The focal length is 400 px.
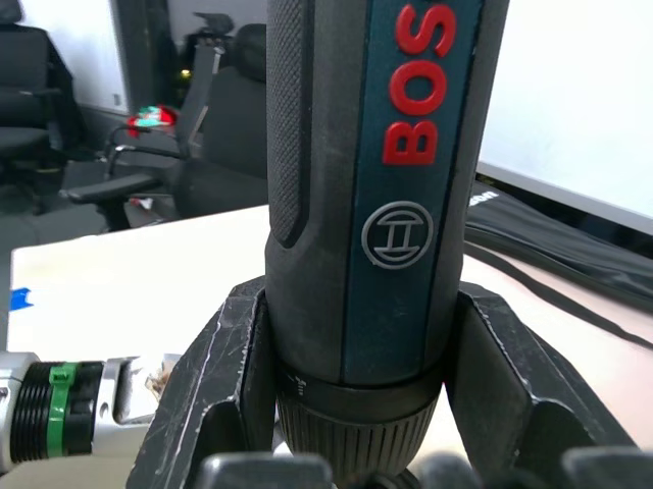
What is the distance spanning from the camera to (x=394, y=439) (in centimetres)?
8.0

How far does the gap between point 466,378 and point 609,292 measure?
0.529 m

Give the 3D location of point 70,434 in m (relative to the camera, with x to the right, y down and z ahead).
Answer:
(-0.147, 0.111, 0.228)

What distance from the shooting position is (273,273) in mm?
72

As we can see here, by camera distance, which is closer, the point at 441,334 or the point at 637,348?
the point at 441,334

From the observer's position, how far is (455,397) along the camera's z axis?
82 mm

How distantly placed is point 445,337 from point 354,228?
3.2 centimetres

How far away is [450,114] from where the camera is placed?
59 mm

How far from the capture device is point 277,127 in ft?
0.204

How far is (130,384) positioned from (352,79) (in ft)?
0.846

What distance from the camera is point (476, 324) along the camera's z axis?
7.2cm

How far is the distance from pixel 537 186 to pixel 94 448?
860mm

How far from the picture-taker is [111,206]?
3.607 feet

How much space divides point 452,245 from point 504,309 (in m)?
0.017

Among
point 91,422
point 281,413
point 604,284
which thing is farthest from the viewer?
point 604,284

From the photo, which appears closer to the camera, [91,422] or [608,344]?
[91,422]

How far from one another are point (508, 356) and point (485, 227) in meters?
0.588

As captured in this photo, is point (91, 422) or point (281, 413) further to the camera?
point (91, 422)

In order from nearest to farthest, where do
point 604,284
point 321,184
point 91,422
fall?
point 321,184, point 91,422, point 604,284

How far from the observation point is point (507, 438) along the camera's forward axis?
61mm

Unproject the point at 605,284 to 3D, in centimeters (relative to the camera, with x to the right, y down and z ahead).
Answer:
(34.4, 5.6, 49.7)

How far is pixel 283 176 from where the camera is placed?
63 mm

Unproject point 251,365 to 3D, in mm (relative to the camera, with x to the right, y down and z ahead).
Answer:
(-12, 19, 62)
